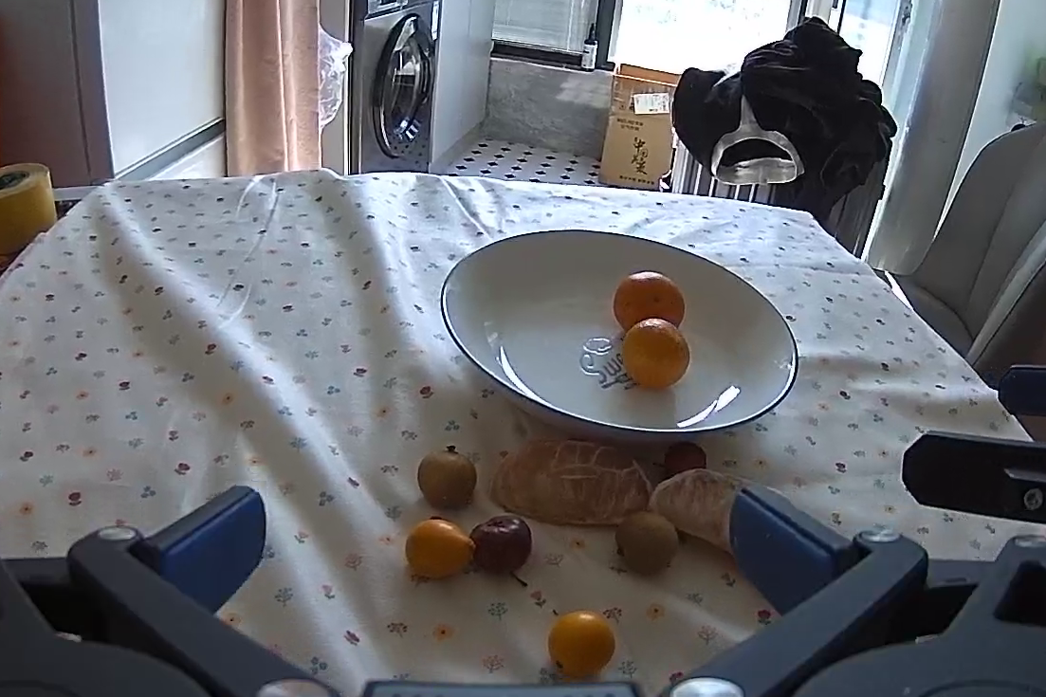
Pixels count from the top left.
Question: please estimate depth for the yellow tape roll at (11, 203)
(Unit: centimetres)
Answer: Estimated at 45.7 cm.

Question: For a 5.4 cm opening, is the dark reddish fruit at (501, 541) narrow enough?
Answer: yes

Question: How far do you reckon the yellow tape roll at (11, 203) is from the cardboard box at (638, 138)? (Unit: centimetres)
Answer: Around 235.1 cm, point to point.

